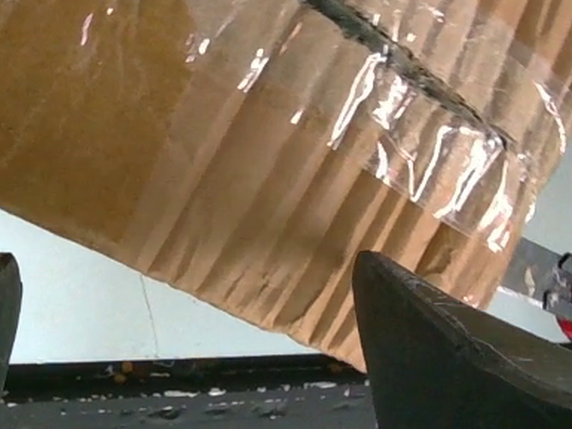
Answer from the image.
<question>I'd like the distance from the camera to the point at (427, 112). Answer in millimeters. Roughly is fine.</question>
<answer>around 158mm</answer>
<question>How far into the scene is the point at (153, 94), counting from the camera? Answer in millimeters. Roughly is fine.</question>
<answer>around 125mm</answer>
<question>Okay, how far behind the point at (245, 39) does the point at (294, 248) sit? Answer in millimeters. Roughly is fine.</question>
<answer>around 20mm</answer>
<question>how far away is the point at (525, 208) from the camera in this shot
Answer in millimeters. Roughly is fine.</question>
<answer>around 184mm</answer>
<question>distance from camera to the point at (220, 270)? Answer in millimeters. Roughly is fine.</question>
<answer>around 144mm</answer>
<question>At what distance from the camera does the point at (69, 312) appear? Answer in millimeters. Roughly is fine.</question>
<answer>around 334mm</answer>
